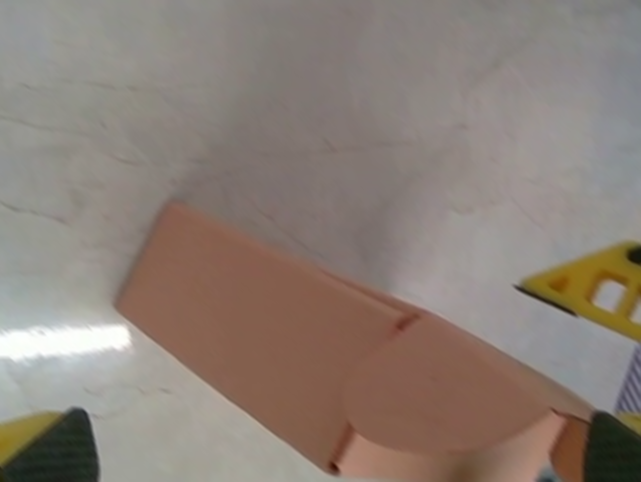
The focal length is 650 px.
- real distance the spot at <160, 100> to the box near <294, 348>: 9.0 centimetres
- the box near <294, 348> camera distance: 17.5 centimetres
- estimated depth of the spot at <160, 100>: 20.6 centimetres
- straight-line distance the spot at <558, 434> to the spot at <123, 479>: 16.5 centimetres
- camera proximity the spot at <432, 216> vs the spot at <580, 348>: The spot at <432, 216>
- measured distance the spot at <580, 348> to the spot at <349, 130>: 40.6 centimetres
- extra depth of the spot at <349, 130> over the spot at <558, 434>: 11.8 centimetres
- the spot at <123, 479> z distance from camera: 24.9 centimetres
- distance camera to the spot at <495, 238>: 39.8 centimetres
